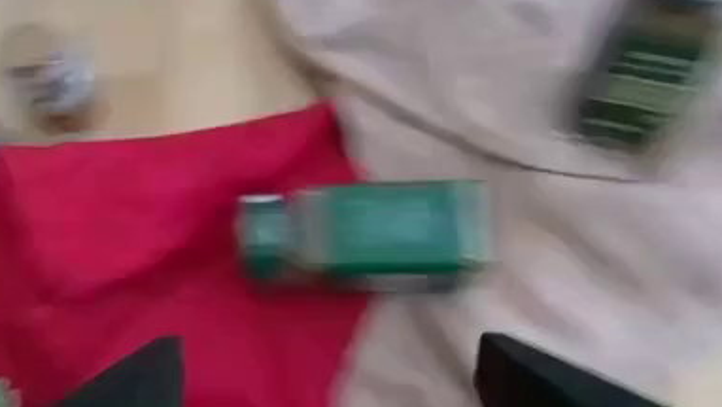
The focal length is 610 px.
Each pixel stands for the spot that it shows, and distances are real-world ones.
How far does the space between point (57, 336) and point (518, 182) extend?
0.23 meters

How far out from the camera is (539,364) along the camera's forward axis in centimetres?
9.3

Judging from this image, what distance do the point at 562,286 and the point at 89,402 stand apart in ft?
0.88

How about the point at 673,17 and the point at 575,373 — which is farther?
the point at 673,17

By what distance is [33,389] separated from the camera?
26.9 centimetres

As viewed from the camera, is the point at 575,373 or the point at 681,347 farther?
the point at 681,347

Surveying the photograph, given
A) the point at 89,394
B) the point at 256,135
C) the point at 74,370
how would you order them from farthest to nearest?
the point at 256,135
the point at 74,370
the point at 89,394

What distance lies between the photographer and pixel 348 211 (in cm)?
27.9

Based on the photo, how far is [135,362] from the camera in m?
0.09

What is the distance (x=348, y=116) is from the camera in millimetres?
333

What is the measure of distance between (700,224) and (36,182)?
0.32 m

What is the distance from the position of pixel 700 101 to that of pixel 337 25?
0.604 ft

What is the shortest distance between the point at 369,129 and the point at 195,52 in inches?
4.99

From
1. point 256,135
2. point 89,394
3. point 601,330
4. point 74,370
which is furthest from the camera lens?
point 256,135

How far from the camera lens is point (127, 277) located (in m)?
0.28

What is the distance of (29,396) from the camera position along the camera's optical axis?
26.9 centimetres

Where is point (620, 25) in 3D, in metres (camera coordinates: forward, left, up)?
(0.289, -0.109, 0.075)

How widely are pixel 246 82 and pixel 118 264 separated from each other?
0.14 metres

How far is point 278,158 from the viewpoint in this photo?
32.0cm

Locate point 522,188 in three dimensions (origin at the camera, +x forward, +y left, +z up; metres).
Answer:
(0.320, -0.078, 0.007)

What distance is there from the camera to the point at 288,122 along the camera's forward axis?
1.099 ft

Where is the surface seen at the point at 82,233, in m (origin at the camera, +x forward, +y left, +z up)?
(0.282, 0.134, -0.014)
